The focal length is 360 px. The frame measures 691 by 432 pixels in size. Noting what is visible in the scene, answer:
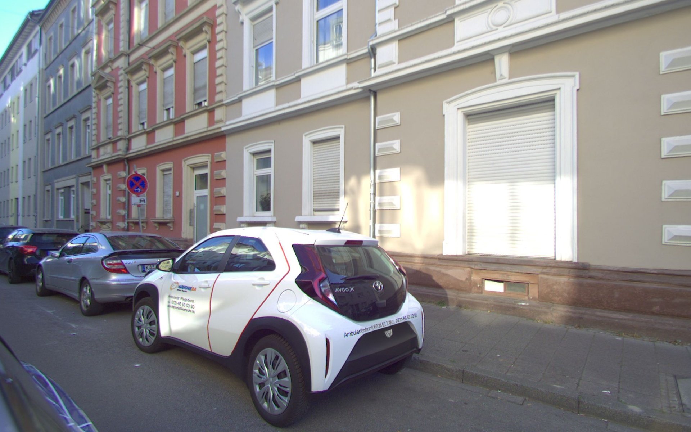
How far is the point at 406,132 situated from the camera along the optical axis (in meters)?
6.83

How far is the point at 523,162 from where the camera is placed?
5.82 meters

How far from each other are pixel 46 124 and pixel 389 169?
27.5 m

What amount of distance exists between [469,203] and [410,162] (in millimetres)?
1297

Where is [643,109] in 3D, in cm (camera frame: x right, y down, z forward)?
(393, -133, 465)

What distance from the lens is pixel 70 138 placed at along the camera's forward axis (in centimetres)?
2103

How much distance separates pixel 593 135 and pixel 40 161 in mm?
31217

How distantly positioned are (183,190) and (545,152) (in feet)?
36.2

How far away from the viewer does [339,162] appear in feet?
27.5

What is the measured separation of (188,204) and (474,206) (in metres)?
9.76

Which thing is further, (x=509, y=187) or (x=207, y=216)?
(x=207, y=216)

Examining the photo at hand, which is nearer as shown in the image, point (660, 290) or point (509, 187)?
point (660, 290)

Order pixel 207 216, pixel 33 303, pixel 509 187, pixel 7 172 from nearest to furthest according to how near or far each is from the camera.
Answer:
1. pixel 509 187
2. pixel 33 303
3. pixel 207 216
4. pixel 7 172

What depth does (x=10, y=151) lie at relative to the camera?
31.1 m

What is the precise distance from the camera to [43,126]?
2483 cm

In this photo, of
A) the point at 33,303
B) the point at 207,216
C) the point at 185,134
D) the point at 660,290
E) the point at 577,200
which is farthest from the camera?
the point at 185,134

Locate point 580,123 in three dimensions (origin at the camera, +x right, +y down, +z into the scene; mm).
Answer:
(3396, -1259, 5078)

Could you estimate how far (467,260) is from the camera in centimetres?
600

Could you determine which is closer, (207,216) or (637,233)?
(637,233)

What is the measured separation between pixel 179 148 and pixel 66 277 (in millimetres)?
7215

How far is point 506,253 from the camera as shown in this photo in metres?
5.94

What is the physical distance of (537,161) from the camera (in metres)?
5.69

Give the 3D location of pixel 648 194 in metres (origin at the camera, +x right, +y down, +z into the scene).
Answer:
(3.98, -0.26, 4.63)
